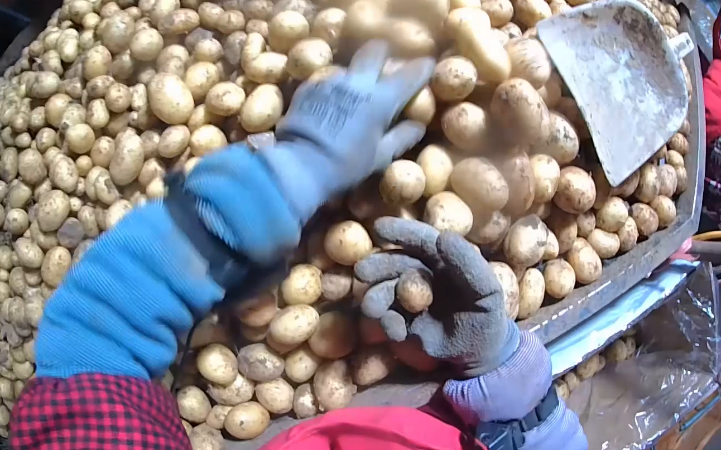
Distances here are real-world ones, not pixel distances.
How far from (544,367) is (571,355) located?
5.35 inches

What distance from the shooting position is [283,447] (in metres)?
0.167

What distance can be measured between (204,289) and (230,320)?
14.9 centimetres

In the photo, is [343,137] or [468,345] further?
[468,345]

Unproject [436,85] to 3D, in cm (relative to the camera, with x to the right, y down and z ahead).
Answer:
(6.8, -12.4, 28.2)

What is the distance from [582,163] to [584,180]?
53 mm

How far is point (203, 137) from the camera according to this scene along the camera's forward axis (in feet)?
1.096

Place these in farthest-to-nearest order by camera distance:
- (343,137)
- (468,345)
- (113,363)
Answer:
(468,345), (343,137), (113,363)

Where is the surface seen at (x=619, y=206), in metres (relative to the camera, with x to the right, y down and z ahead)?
(0.329, -0.036, 0.345)

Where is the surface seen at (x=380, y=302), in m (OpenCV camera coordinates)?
(0.015, 0.057, 0.248)

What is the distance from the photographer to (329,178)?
0.819 feet

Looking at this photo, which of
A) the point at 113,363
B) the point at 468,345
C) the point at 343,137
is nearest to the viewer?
the point at 113,363

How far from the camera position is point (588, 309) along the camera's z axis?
335mm

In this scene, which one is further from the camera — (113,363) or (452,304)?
(452,304)

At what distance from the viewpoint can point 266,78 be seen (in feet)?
1.115

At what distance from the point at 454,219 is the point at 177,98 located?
0.315m

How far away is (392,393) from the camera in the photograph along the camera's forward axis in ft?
1.111

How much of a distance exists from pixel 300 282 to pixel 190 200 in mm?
152

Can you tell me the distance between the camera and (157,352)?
0.641 ft

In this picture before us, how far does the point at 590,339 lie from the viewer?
354 millimetres

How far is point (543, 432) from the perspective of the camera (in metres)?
0.260

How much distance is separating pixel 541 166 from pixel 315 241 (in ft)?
0.818
